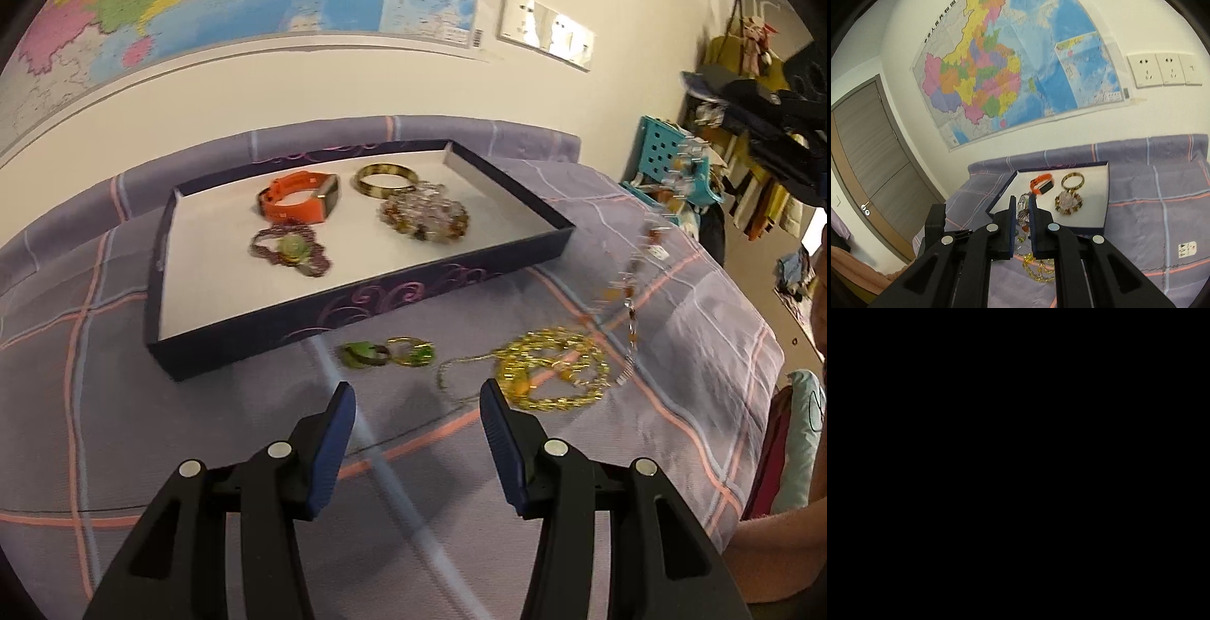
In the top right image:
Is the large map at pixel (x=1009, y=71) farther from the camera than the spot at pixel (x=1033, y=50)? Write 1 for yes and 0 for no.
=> 1
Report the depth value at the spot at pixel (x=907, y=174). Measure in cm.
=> 115.8 centimeters.
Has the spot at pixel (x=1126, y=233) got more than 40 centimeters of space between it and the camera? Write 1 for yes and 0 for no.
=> 0
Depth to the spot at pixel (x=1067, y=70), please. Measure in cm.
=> 30.9 centimeters.
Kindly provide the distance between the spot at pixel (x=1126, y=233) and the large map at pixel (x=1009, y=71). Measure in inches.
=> 19.8 inches.
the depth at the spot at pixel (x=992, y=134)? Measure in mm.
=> 577 millimeters.
